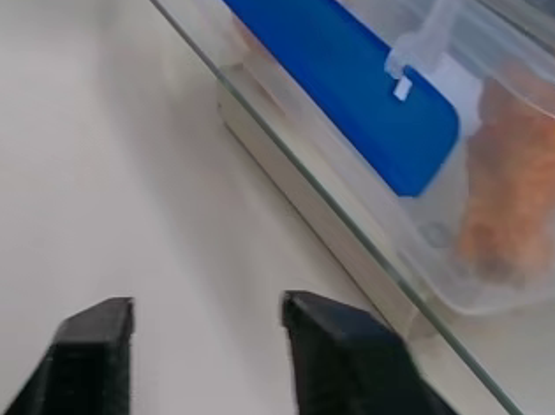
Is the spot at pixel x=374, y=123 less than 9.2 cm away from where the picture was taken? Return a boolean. false
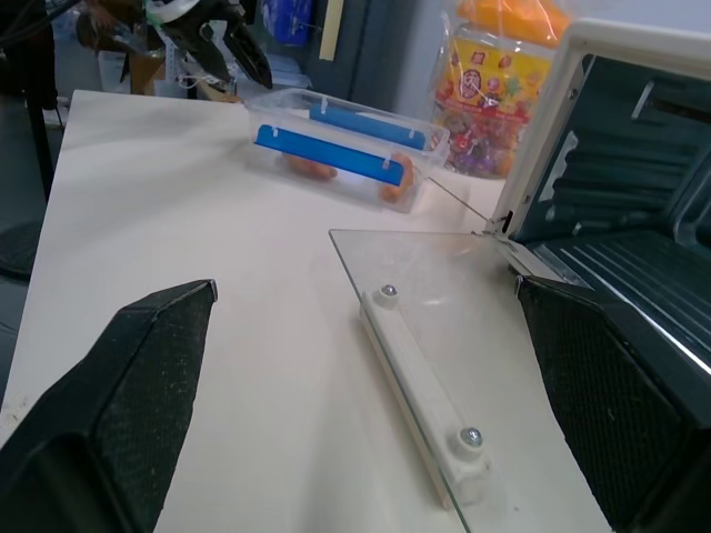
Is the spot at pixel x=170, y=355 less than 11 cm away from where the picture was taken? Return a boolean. true
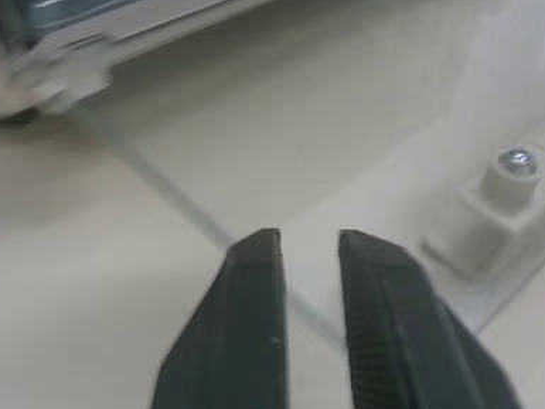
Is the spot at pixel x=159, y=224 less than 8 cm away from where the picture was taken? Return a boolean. false
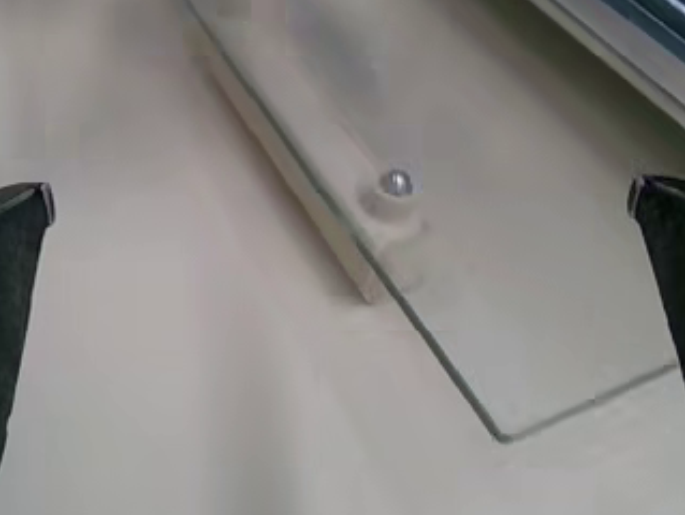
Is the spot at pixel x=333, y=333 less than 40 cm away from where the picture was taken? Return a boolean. true
